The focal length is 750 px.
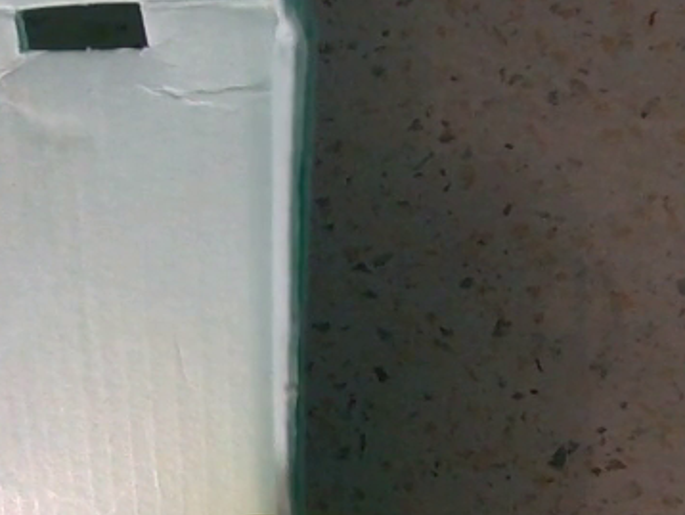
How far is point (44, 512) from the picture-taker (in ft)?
0.373

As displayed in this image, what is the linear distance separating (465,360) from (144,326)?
0.205 ft

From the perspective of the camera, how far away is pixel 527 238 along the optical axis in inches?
5.32

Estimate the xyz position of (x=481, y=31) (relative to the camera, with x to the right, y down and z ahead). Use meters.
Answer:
(0.024, -0.039, 0.134)

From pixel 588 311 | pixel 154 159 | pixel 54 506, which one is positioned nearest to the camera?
pixel 154 159

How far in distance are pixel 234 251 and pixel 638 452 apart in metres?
0.085

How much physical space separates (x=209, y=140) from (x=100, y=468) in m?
0.053

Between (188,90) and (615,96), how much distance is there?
0.078 metres

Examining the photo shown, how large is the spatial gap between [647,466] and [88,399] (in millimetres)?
96

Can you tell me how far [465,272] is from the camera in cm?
13.7

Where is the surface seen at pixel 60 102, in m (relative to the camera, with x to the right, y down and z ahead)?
(-0.037, -0.020, 0.096)

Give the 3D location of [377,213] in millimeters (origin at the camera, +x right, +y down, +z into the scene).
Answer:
(6, -8, 138)

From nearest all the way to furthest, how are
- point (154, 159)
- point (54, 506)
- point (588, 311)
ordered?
point (154, 159) < point (54, 506) < point (588, 311)

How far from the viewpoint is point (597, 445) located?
0.135 metres

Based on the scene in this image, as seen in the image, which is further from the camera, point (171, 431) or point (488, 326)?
point (488, 326)

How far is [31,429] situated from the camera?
0.111m

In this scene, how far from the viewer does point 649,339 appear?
133mm

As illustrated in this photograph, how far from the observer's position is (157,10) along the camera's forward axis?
0.289 ft

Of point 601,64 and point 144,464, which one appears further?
point 601,64

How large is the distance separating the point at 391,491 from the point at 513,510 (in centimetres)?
2.2

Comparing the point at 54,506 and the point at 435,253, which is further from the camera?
the point at 435,253

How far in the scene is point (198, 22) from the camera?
0.284ft

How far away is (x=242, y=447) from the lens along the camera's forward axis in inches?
3.88
